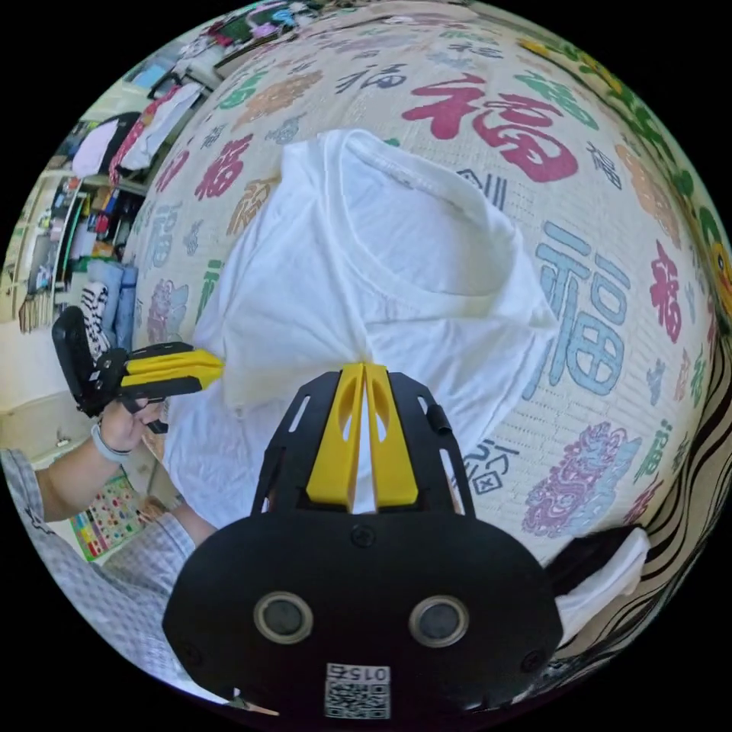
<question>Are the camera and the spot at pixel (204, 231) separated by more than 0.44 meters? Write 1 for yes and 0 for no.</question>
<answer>0</answer>
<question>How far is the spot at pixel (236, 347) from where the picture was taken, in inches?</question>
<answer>Its depth is about 8.0 inches.</answer>
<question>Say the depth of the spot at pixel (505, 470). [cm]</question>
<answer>15.8 centimeters or so.</answer>
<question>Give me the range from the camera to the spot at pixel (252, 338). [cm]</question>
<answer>The camera is 19.7 centimeters from the spot at pixel (252, 338).</answer>
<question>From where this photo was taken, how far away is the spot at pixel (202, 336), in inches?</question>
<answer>The spot at pixel (202, 336) sits about 8.5 inches away.</answer>
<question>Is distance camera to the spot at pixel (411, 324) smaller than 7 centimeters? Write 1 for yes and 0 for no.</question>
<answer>0</answer>
